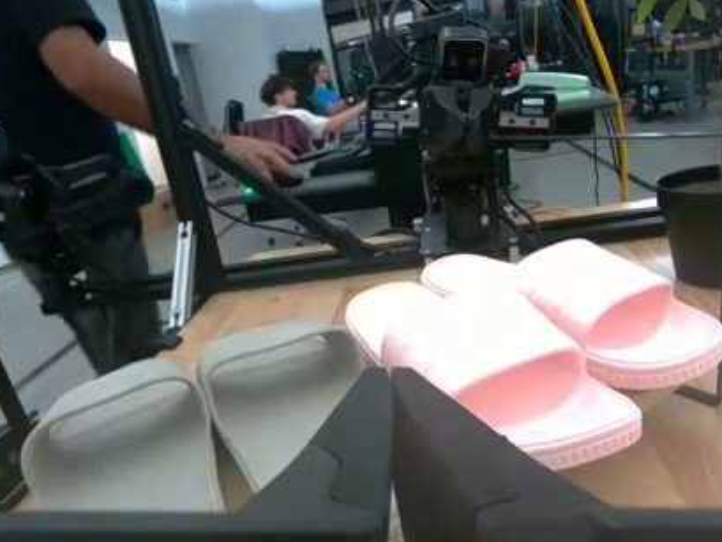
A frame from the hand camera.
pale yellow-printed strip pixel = Can't see any pale yellow-printed strip
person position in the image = 46,73
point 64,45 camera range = 84.1 cm
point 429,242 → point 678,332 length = 42.9 cm
